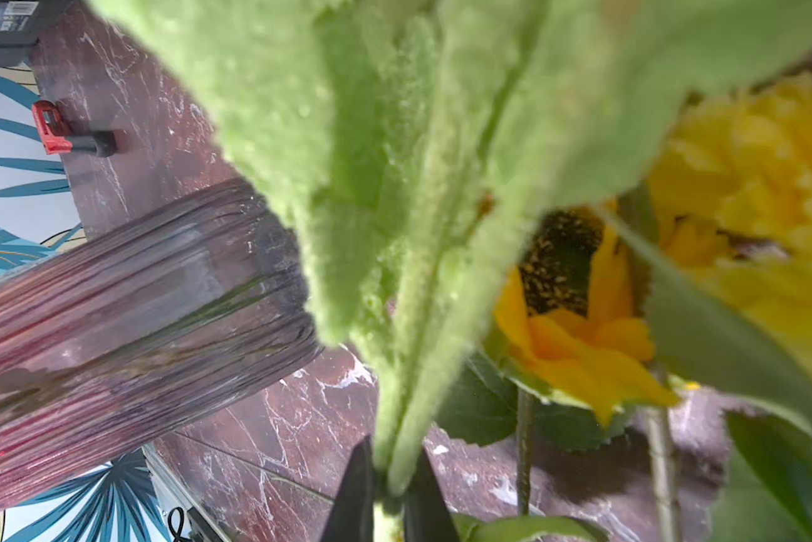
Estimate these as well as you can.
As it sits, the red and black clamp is 22 millimetres tall.
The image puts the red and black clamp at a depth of 489 millimetres.
